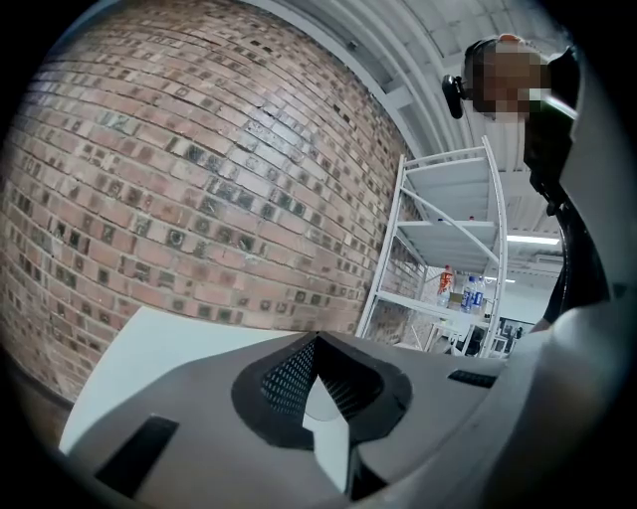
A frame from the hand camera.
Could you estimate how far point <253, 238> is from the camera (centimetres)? 45.4 centimetres
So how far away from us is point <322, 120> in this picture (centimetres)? 56.4 centimetres
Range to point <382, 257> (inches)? 32.0 inches
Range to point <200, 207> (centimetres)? 35.3 centimetres
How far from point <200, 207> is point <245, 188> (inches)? 5.8 inches
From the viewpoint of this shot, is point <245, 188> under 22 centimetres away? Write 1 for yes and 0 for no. 0
